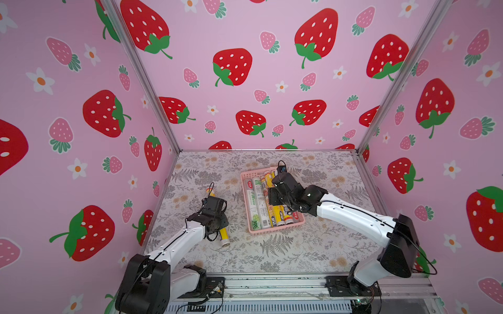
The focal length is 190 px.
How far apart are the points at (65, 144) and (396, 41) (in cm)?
125.1
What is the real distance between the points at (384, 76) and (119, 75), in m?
1.164
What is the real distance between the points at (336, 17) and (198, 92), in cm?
67.6
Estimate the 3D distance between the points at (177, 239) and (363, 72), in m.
1.038
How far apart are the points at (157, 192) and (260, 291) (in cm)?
72.2
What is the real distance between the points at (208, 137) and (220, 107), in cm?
21.6
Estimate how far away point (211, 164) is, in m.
1.168
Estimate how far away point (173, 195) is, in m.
1.031
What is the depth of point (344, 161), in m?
1.190
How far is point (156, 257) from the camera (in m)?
0.448
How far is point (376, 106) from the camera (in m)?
1.042
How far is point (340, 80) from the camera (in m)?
0.930
